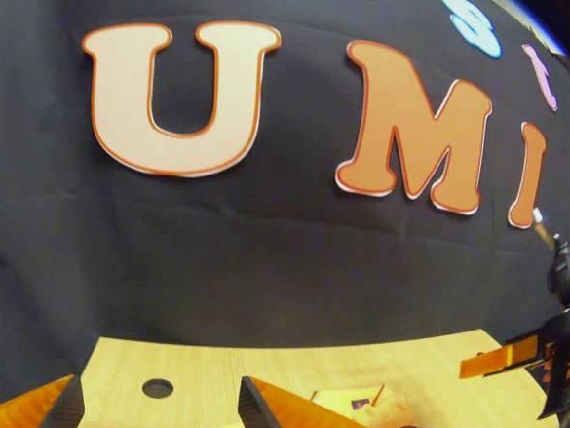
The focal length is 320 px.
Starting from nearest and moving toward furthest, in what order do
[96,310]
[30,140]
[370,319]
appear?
[30,140] < [96,310] < [370,319]

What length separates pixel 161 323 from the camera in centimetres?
55.1

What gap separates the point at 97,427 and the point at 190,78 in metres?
0.642

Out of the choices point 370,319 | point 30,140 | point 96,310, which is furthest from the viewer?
point 370,319

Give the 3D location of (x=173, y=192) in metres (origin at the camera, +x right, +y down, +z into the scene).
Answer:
(-0.183, -0.043, 0.495)

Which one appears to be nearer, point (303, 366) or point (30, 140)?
point (30, 140)

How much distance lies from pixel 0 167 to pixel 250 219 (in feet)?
1.477

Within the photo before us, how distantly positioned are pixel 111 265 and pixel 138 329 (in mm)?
171

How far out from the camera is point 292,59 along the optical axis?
1.522ft

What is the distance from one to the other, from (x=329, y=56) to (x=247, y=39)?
13.8cm

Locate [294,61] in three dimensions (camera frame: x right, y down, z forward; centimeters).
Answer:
(4.1, -28.0, 46.5)

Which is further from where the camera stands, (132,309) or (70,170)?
(132,309)

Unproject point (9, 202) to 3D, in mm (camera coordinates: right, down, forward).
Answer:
(-446, -38, 367)

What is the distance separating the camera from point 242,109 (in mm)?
474

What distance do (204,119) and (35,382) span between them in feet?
2.277

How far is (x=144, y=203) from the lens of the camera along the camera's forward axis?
48.8 cm

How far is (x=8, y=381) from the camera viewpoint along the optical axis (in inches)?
14.05

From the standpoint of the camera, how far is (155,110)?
45.5 cm

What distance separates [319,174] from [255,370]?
0.427 metres

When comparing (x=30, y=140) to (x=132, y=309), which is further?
(x=132, y=309)

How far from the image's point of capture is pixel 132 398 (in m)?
0.380

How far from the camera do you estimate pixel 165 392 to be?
0.421 m

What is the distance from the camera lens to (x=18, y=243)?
0.382 meters
